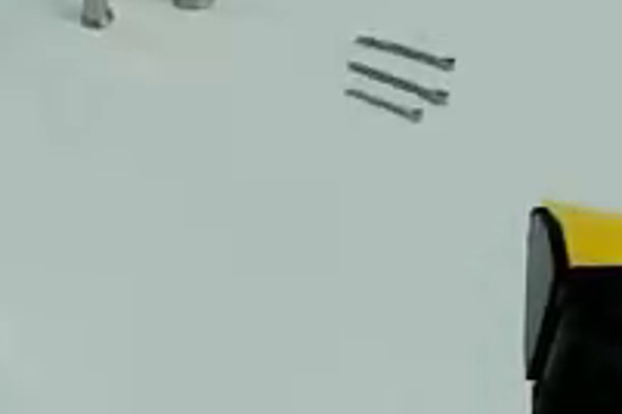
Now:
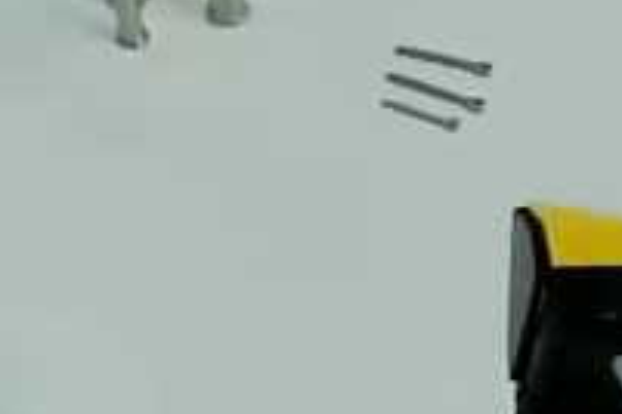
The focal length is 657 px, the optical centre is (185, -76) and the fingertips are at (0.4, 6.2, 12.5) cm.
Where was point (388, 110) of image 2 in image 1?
[351, 100]
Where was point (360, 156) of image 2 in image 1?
[326, 148]
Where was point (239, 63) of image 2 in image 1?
[206, 48]
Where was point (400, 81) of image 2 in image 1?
[363, 71]
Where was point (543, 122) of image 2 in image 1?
[508, 116]
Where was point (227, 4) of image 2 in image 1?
out of view
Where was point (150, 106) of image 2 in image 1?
[116, 91]
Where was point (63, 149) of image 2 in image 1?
[30, 131]
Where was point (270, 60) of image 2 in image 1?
[237, 47]
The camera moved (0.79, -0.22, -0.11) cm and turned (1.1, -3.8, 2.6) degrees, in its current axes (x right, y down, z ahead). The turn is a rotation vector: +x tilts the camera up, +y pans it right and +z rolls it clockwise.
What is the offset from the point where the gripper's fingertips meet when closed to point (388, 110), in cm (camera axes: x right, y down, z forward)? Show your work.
Match in image 1: (351, 100)
Lens distortion: too large to triangulate
Depth ≈ 28.7 cm
Right of the camera ≈ 9.4 cm
Down from the camera ≈ 8.7 cm
Offset = (right, down, depth) - fingertips = (9.4, 8.7, 28.7) - (0.4, 6.2, 12.5) = (9.0, 2.5, 16.2) cm
Between the fingers? no
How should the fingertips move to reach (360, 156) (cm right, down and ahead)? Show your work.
Match in image 1: (326, 148)
Lens distortion: too large to triangulate
Depth ≈ 26.5 cm
Right of the camera ≈ 7.6 cm
Down from the camera ≈ 10.0 cm
Offset = (right, down, depth) - fingertips = (7.6, 10.0, 26.5) - (0.4, 6.2, 12.5) = (7.2, 3.8, 14.0) cm
Between the fingers? no
